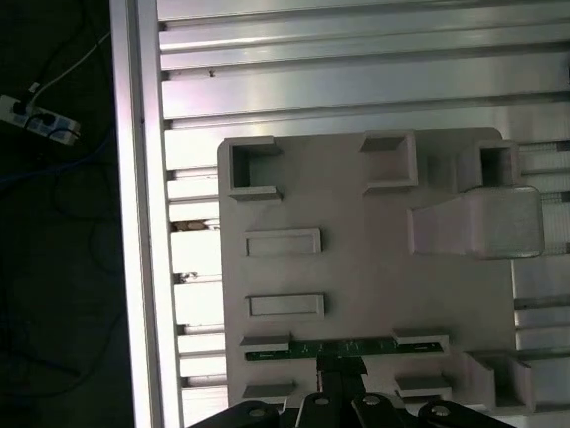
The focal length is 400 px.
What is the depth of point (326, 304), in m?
0.293
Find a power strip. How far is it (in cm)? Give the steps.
Location: (36, 126)
Edge pixels: (32, 132), (41, 108)
Span in pixels = √((41 − 32)² + (132 − 108)²) = 26 px
Real span ≈ 7.1 cm
Distance from the camera = focal length × real span / span in pixels = 400 × 7.1 / 26 = 109.2 cm
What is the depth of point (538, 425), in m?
0.298
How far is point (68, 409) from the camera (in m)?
1.113
